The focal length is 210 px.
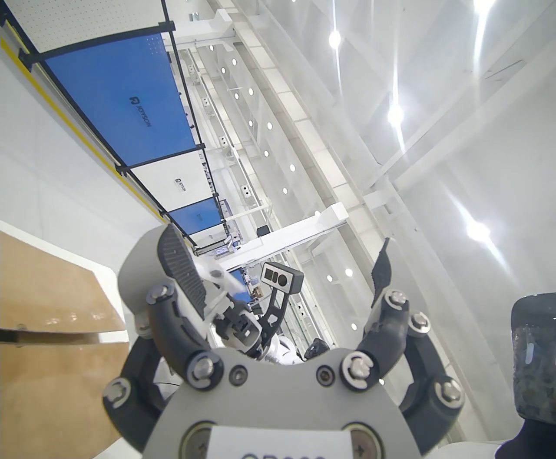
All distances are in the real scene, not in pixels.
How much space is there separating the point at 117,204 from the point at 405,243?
7.159 metres

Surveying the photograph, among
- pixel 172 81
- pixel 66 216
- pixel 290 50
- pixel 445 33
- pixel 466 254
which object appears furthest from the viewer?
pixel 290 50

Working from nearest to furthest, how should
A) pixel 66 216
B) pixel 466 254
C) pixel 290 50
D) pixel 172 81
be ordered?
pixel 66 216, pixel 172 81, pixel 466 254, pixel 290 50

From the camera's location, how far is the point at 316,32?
264.14 inches

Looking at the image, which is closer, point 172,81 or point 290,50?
point 172,81

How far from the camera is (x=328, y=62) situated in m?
6.879

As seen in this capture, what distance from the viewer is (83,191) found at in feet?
5.378

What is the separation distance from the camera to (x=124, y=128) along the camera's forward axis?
2.099 metres

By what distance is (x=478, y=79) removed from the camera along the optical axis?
3.799 metres

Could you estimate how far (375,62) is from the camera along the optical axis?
550.7 centimetres

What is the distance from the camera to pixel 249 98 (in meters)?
9.779

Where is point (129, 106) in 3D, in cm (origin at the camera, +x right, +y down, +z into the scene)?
(-151.0, -120.5, 193.4)

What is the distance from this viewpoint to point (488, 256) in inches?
184.02

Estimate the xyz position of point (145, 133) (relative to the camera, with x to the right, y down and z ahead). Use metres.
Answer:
(-1.556, -1.082, 2.257)

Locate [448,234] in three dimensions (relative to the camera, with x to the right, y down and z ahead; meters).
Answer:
(4.413, 0.139, 5.409)

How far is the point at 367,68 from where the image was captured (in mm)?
5855

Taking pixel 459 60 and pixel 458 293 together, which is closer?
pixel 459 60

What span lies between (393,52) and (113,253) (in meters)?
7.210

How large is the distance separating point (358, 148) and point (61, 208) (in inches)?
298.43

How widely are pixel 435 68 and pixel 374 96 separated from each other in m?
1.800

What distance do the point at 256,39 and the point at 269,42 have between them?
0.680 m

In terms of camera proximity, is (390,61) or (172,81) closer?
(172,81)

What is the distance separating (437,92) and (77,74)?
6.404 m
